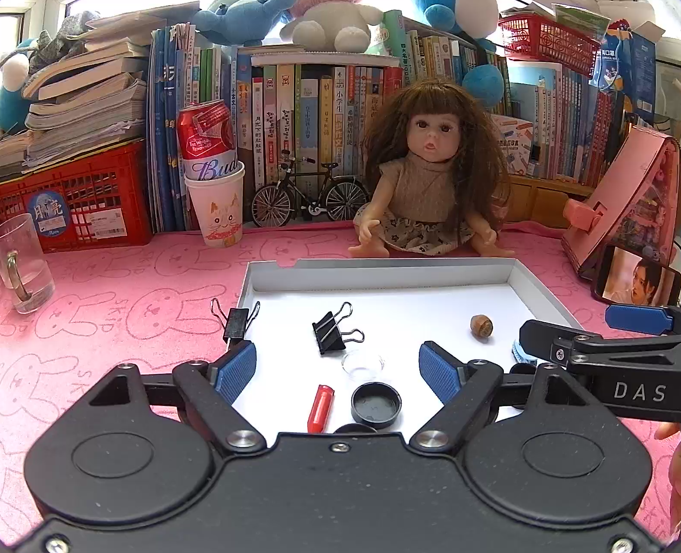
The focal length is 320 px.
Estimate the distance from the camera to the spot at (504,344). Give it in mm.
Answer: 267
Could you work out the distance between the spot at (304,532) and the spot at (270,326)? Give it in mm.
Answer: 243
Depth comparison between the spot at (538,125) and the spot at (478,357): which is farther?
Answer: spot at (538,125)
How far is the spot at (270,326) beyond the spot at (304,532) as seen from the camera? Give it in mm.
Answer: 236
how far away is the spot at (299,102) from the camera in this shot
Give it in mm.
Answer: 405
